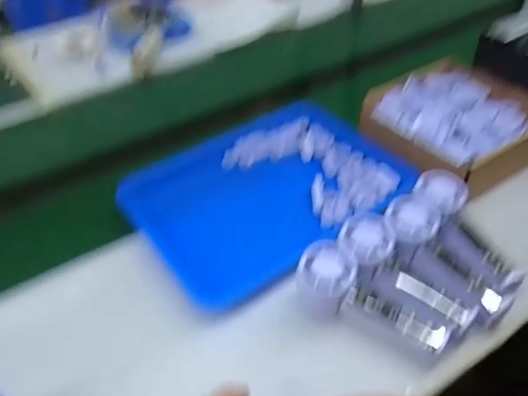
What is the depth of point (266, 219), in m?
0.606
